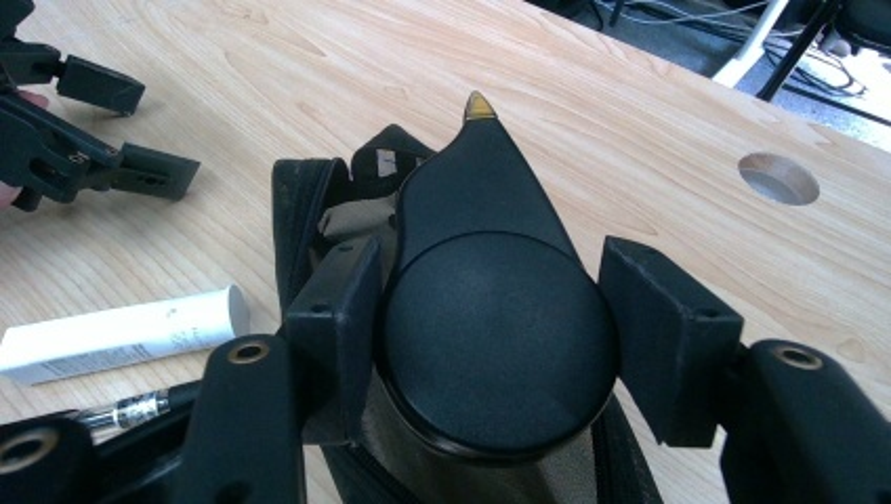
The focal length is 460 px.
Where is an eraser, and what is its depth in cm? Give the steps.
Pixel: (57, 349)
Edge pixels: (118, 310), (128, 363)
Size in pixels = √((128 − 118)² + (363 − 310)²) = 54 px
Real size ≈ 2.3 cm
Distance = focal length × real size / size in pixels = 460 × 2.3 / 54 = 19.6 cm
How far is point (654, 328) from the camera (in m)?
0.079
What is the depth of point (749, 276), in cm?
24.8
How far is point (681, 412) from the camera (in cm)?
7.4
